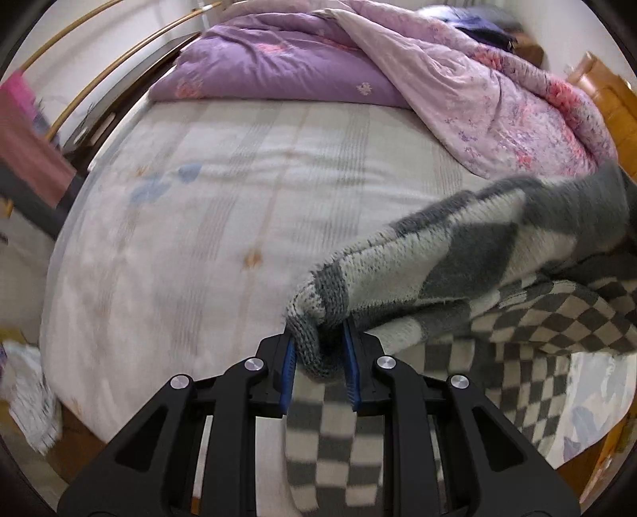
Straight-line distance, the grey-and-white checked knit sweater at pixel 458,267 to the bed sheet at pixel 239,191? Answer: 388 millimetres
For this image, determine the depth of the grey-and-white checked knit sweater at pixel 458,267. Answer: 108 millimetres
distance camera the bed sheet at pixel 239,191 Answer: 410 millimetres
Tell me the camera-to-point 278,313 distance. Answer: 334 millimetres
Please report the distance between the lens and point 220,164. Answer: 436 millimetres
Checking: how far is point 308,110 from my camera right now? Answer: 502 millimetres
